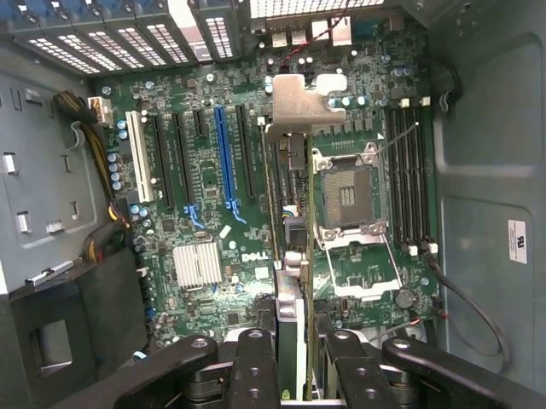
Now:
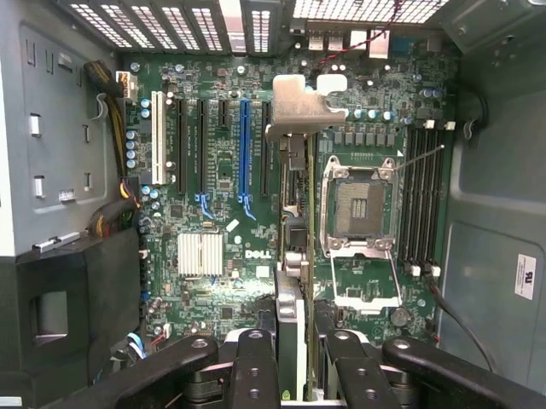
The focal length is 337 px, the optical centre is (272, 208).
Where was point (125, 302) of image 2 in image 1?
[129, 322]
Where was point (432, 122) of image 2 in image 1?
[406, 100]
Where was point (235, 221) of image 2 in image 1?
[227, 227]
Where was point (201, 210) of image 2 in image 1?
[192, 221]
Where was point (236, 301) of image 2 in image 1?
[240, 305]
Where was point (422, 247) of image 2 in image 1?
[417, 226]
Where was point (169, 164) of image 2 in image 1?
[153, 180]
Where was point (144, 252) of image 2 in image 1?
[143, 270]
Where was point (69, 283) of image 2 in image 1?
[66, 312]
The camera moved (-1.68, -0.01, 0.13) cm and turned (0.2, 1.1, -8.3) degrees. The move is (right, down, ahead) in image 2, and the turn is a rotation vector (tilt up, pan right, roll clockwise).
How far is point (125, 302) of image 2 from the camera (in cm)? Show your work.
Match in image 1: (129, 322)
Lens distortion: small
Corrected for the turn = (129, 322) rotated by (-0.2, -1.1, 8.3) degrees = (106, 302)
Shift in x = 106 − 125 = -19 px
Pixels from centre = 106 − 272 = -166 px
Depth = (focal length × move right − pixels from centre × move ahead) ÷ shift = (337 × (-1.68) − (-166) × 0.13) ÷ (-19) = (-566.16 − (-21.58)) ÷ (-19) = -544.58 ÷ (-19) = 28.7 cm
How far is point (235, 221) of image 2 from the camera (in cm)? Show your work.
Match in image 1: (227, 227)
Lens distortion: small
Corrected for the turn = (227, 227) rotated by (-0.2, -1.1, 8.3) degrees = (218, 221)
Shift in x = 218 − 235 = -17 px
Pixels from centre = 218 − 272 = -54 px
Depth = (focal length × move right − pixels from centre × move ahead) ÷ shift = (337 × (-1.68) − (-54) × 0.13) ÷ (-17) = (-566.16 − (-7.02)) ÷ (-17) = -559.14 ÷ (-17) = 32.9 cm
